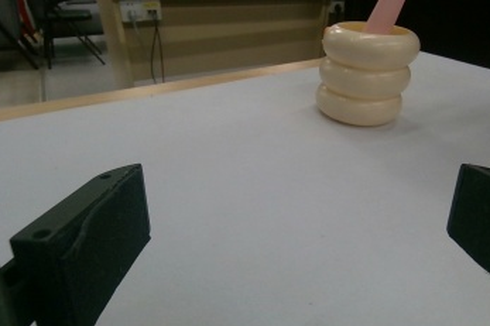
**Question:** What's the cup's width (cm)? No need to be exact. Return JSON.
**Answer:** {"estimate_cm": 10}

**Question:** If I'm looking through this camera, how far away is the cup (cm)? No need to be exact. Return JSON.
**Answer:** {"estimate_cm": 32}

